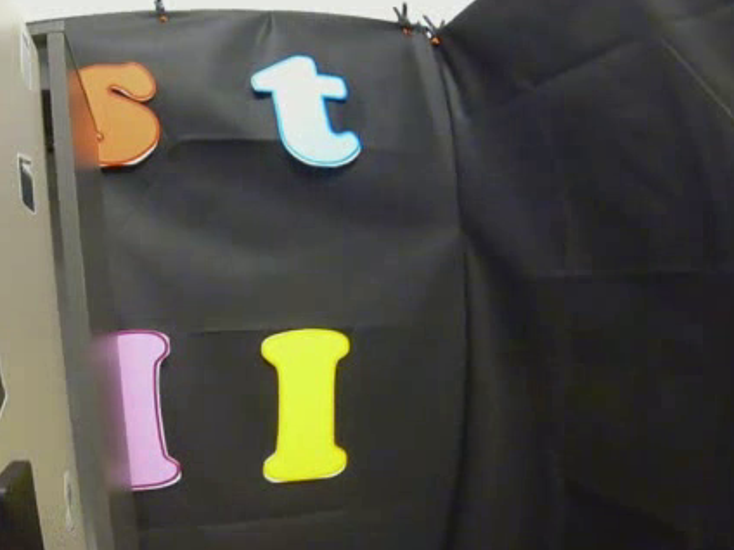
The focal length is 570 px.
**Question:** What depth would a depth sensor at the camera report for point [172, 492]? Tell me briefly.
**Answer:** Maybe 82.4cm.

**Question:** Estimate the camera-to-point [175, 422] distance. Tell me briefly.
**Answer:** Close to 84.4cm.

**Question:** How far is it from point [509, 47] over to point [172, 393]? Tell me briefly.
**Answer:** Straight line: 93.3cm.

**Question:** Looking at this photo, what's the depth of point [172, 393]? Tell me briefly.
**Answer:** Around 84.8cm.

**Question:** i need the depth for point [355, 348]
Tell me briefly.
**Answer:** Around 97.7cm.

